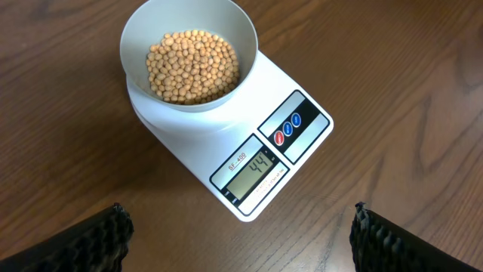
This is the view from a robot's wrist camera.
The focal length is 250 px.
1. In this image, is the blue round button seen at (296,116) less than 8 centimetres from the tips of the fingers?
no
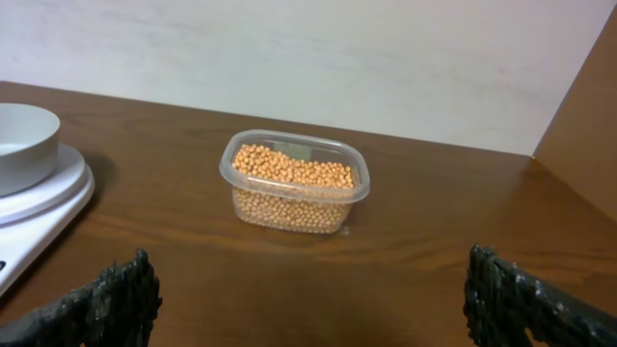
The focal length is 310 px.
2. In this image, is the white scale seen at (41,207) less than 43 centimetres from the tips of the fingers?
yes
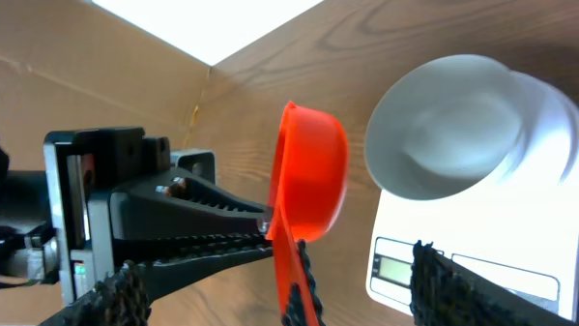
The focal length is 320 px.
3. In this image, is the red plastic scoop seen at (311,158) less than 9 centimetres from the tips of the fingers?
yes
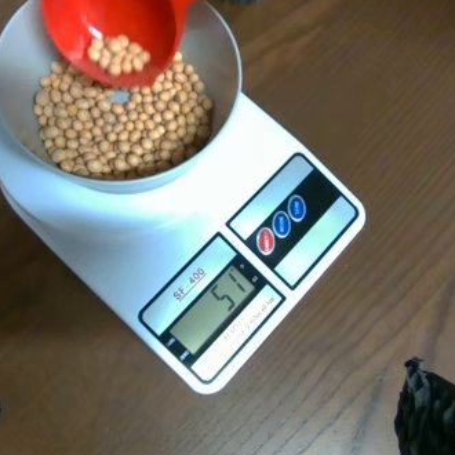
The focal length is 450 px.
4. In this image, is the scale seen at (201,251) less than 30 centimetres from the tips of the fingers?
yes
